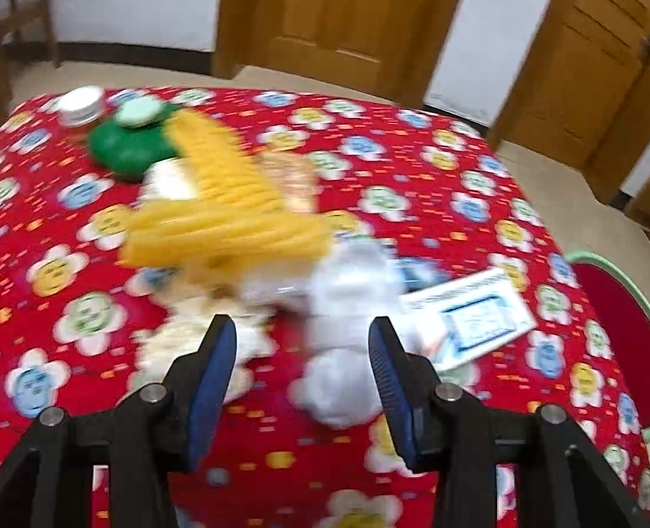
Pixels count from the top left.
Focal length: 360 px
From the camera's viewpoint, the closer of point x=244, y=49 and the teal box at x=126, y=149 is the teal box at x=126, y=149.
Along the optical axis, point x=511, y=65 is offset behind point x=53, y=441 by 1181 millimetres.
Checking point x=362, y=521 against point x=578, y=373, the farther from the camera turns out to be point x=578, y=373.
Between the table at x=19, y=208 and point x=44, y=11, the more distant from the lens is point x=44, y=11.
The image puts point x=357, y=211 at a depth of 265 millimetres.
